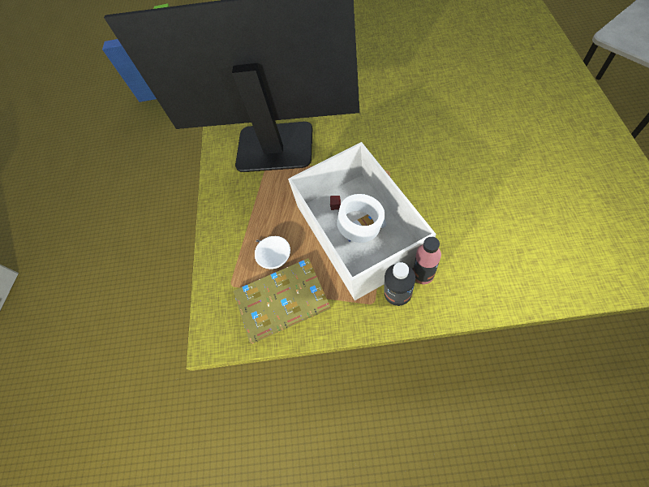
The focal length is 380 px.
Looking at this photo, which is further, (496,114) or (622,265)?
(496,114)

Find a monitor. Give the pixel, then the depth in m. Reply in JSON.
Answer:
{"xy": [248, 69], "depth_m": 0.840}

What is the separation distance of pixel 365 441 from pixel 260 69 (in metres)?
1.392

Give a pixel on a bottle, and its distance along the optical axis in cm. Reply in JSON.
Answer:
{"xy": [427, 260], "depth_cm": 75.1}

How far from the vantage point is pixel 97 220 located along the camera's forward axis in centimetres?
221.0

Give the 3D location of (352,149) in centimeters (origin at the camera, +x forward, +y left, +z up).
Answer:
(90.8, -6.8, 22.6)

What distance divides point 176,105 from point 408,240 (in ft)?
2.218

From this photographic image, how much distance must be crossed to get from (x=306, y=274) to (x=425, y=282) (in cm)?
27.1

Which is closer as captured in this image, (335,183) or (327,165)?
(327,165)

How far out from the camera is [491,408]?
150.8 cm

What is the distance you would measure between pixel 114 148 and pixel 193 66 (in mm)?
1956

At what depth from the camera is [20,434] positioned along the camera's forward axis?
1.694m

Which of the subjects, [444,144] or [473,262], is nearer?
[473,262]

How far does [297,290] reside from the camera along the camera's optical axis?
2.839 feet

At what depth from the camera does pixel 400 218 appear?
35.66 inches

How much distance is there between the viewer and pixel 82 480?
1575mm

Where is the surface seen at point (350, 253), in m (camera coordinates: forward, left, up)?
(0.906, -0.062, -0.024)

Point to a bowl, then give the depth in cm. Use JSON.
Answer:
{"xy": [272, 252], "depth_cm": 93.3}

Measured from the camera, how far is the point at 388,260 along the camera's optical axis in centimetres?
75.9

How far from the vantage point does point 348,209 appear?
0.870 metres
